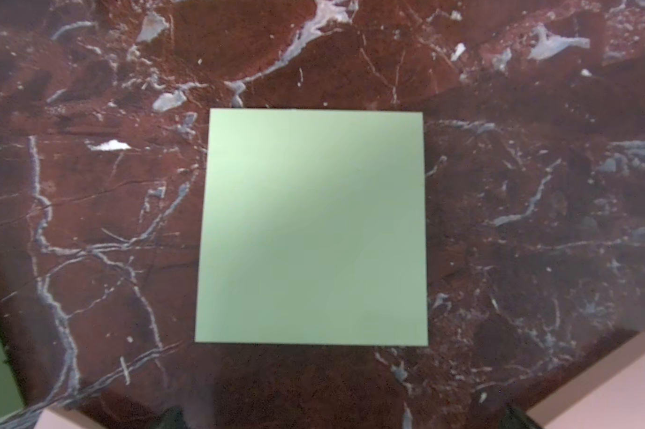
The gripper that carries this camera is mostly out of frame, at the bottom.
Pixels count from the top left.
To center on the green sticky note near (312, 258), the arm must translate left.
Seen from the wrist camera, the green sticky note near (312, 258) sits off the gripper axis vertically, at 3.1 centimetres up.
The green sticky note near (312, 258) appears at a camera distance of 11.5 centimetres.
